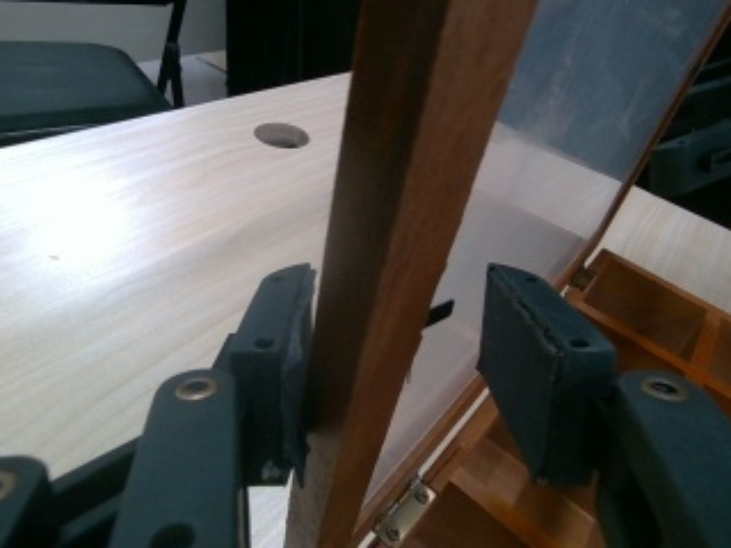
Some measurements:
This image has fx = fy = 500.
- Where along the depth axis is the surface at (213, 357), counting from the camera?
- 9.8 inches
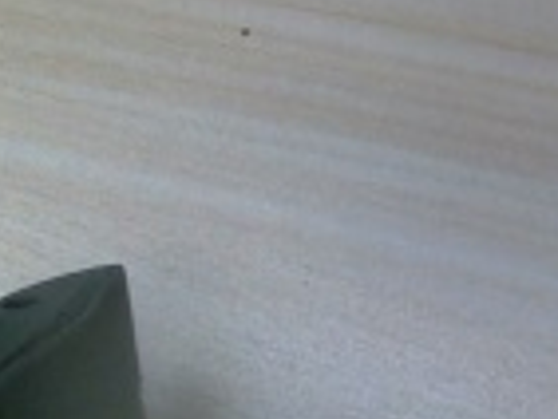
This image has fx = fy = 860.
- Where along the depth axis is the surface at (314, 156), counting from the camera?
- 5.1 inches
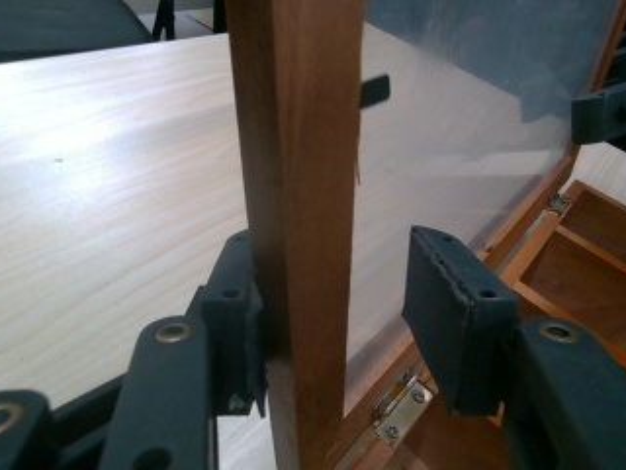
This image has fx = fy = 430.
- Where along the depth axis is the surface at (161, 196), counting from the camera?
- 9.9 inches
